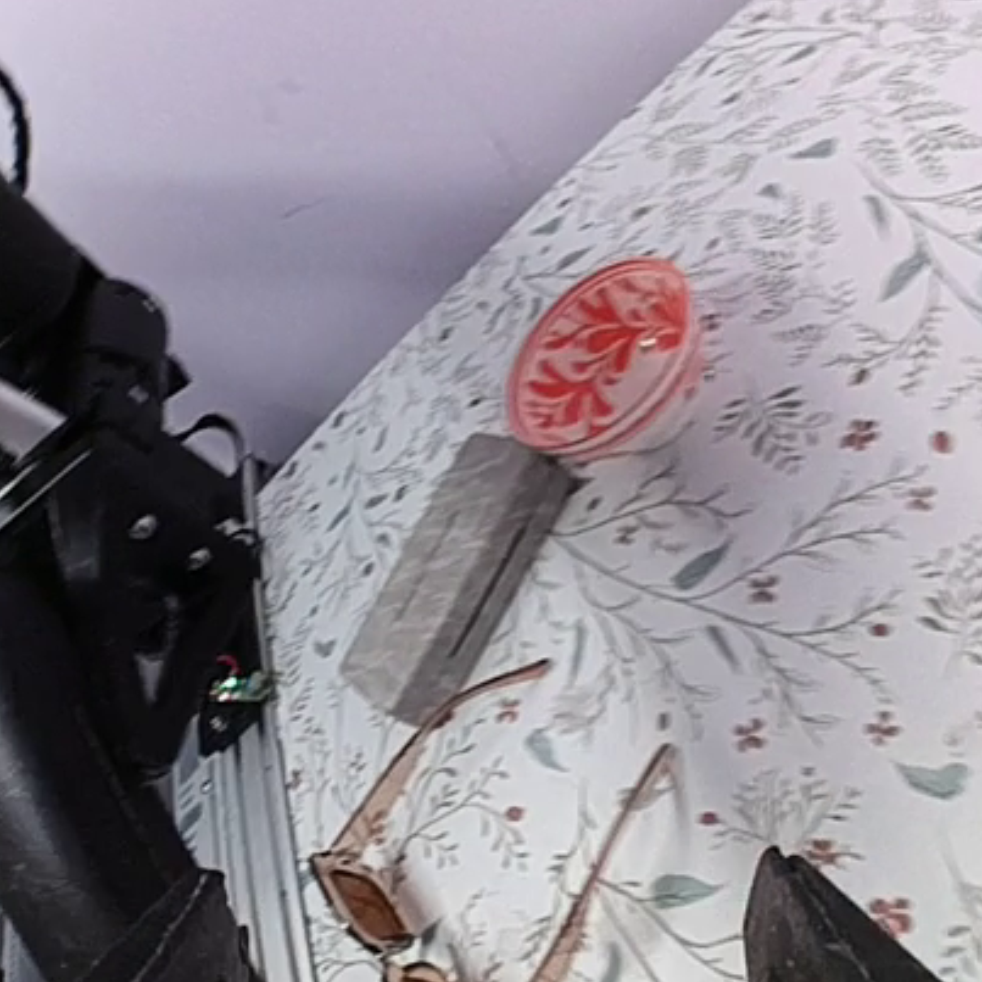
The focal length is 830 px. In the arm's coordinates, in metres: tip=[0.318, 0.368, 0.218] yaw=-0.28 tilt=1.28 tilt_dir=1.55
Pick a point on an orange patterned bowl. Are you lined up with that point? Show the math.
Orange patterned bowl: at (607, 361)
Going straight down, the gripper lands at: (920, 975)
Offset right in the image: about -0.065 m
Offset up in the image: about 0.327 m
Image right, in the arm's axes = (cos(yaw), sin(yaw)) = (cos(-0.28), sin(-0.28)) = (0.961, -0.276)
Image up, in the arm's axes = (-sin(yaw), cos(yaw)) = (0.276, 0.961)
Move = offset right * image right + offset up * image up = -0.065 * (0.961, -0.276) + 0.327 * (0.276, 0.961) = (0.028, 0.332) m
New position = tip + move = (0.318, 0.368) + (0.028, 0.332) = (0.346, 0.700) m
Length of the move = sqrt(0.028^2 + 0.332^2) = 0.333 m
Lined up (within 0.02 m)? 0.333 >= 0.02, so no
